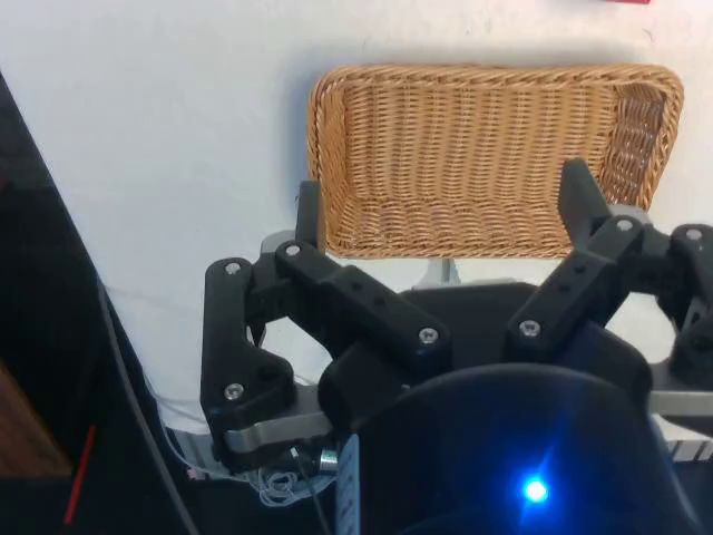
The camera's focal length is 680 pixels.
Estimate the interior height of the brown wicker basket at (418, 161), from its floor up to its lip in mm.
51
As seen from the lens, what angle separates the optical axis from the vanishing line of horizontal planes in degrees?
46
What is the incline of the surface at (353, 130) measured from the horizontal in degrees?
3
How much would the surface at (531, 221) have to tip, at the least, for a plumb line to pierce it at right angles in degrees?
68
